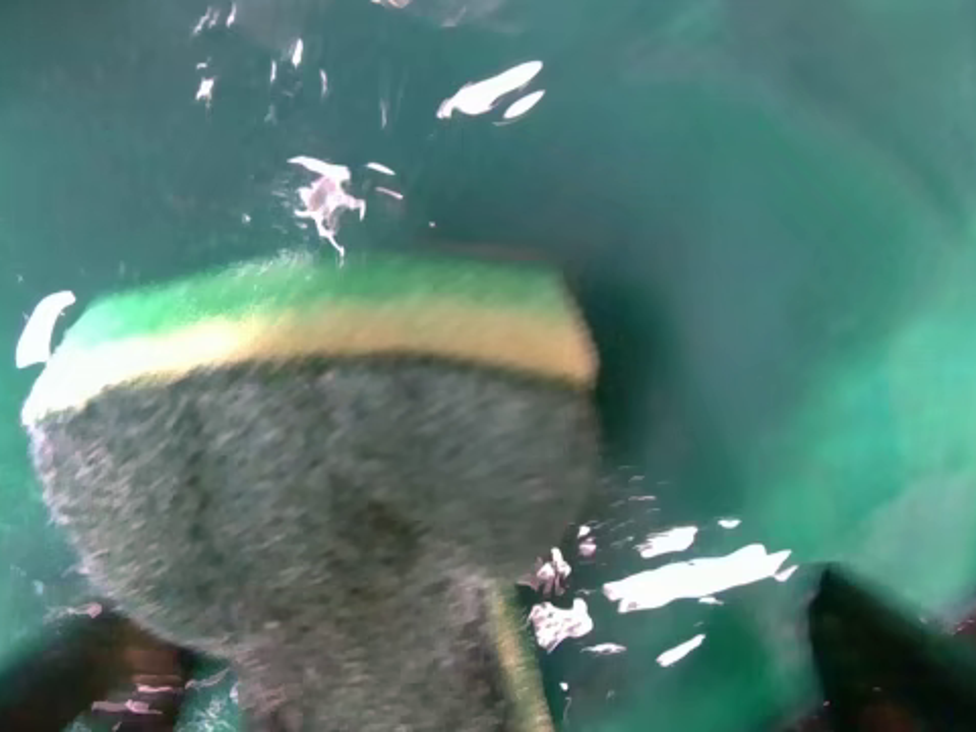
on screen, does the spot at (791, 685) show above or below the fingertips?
Below

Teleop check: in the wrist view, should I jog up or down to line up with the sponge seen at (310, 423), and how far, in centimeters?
Up: 4.1 centimetres

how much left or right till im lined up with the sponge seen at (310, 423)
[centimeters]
Left: 1.6 centimetres

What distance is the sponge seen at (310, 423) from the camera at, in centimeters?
Roughly 6.1 centimetres

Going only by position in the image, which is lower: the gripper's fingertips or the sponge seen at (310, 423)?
The gripper's fingertips

